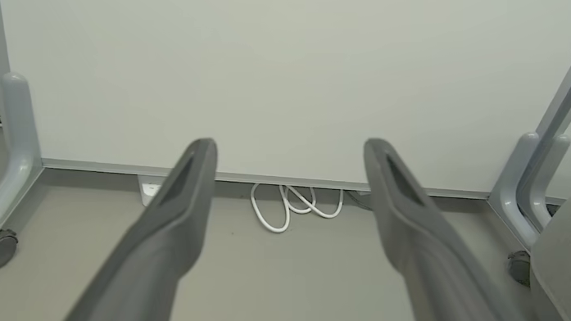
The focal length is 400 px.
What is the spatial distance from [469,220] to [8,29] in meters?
0.939

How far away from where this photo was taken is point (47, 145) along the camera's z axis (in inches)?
28.12

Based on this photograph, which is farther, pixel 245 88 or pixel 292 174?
pixel 292 174

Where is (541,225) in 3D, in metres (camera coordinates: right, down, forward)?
(0.530, 0.136, 0.817)

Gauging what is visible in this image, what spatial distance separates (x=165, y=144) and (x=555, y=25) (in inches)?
28.01

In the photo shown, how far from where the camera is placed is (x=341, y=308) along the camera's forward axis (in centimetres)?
67.0

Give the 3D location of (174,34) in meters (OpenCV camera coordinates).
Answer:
(-0.172, -0.194, 0.609)

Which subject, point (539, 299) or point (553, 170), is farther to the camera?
point (553, 170)

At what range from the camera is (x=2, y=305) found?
58.7cm

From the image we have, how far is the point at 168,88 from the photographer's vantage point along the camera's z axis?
0.663 metres

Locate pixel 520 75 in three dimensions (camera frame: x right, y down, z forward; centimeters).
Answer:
(42.7, -15.3, 69.4)

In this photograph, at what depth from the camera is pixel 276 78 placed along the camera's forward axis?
2.182 feet

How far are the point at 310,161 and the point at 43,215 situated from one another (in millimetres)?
483

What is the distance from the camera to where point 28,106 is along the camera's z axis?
661mm

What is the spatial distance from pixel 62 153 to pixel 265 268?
411 millimetres

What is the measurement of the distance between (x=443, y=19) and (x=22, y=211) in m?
0.793

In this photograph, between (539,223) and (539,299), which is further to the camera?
(539,223)

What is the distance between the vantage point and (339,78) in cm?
67.3

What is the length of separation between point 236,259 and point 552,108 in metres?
0.663

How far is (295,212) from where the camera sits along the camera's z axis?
83.4 cm

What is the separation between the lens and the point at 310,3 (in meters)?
0.594

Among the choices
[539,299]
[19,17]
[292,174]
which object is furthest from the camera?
[292,174]

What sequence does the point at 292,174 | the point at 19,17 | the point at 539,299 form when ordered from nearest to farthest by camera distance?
the point at 19,17, the point at 539,299, the point at 292,174
